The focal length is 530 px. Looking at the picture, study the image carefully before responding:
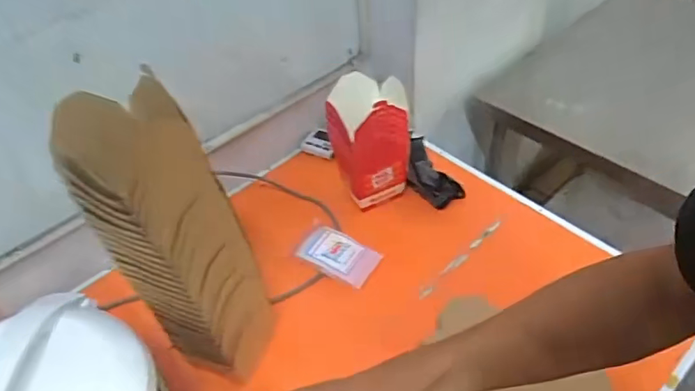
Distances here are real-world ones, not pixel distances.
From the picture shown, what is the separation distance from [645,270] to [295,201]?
67.1cm

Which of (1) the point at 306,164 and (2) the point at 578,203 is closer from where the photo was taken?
(1) the point at 306,164

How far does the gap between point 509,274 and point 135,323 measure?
617mm

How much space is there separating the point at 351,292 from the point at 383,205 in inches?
6.81

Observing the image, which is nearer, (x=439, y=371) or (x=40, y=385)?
(x=439, y=371)

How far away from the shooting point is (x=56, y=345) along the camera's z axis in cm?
51.5

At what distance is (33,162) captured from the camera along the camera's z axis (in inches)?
28.84

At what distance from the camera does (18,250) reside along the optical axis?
764 mm

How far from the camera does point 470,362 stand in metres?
0.390

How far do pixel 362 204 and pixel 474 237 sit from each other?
0.209 m

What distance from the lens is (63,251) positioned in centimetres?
83.8

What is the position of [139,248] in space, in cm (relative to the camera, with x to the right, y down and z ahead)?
(-20.4, 5.2, 52.2)

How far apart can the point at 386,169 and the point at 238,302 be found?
0.388m

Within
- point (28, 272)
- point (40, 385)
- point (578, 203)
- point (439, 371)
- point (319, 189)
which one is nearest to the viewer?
point (439, 371)

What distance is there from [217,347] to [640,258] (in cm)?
47.4

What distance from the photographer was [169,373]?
76.5 cm

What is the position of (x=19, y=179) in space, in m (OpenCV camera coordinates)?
(-0.454, -0.022, 0.742)

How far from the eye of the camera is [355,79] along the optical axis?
87.6 cm

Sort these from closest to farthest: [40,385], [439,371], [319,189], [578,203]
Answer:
[439,371]
[40,385]
[319,189]
[578,203]

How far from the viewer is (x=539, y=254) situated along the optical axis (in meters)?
0.900

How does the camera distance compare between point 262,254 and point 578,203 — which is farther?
point 578,203

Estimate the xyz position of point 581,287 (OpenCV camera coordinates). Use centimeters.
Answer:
(19.9, 7.9, 44.3)

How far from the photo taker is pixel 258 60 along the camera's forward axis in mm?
991
